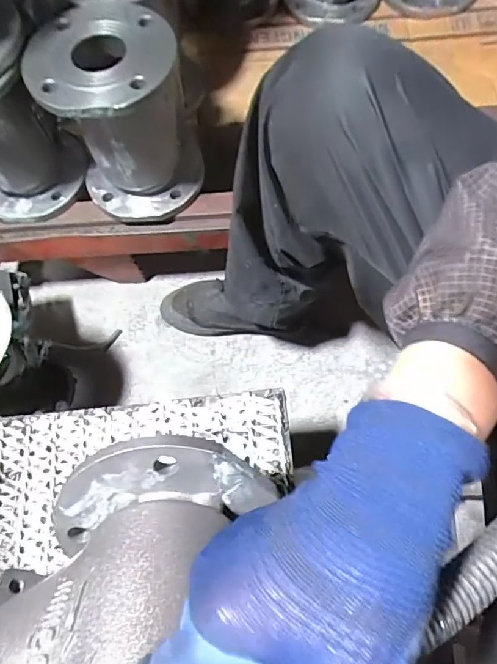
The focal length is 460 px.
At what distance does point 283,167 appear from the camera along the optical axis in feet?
1.177

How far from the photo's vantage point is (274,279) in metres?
0.515

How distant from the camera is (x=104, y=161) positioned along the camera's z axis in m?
0.641

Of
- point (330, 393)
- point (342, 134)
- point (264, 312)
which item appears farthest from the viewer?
point (330, 393)

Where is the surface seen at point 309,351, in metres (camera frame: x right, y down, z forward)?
(0.098, 0.032, 0.727)

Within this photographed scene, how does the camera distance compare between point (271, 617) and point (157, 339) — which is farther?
point (157, 339)

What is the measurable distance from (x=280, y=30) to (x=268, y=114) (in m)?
0.660

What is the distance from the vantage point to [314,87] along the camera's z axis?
0.313 meters

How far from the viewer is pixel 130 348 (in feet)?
2.465

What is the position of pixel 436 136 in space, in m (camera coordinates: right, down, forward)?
(0.124, -0.127, 0.303)

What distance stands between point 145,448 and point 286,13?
0.863m

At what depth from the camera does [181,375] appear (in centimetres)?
72.5

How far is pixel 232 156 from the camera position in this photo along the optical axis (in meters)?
0.828

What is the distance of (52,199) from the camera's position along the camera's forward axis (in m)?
0.719

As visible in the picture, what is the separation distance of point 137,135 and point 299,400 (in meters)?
0.420

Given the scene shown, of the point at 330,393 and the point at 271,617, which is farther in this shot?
the point at 330,393

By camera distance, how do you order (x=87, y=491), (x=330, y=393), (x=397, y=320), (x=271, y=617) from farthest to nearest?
(x=330, y=393) > (x=87, y=491) > (x=397, y=320) > (x=271, y=617)

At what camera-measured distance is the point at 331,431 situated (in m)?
0.669

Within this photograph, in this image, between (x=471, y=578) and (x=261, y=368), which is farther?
(x=261, y=368)

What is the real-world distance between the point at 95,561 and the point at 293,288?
349 mm

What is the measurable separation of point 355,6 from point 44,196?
0.642 m

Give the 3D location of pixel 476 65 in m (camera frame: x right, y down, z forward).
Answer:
(0.388, -0.450, 0.789)

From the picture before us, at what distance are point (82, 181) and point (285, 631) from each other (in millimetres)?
717
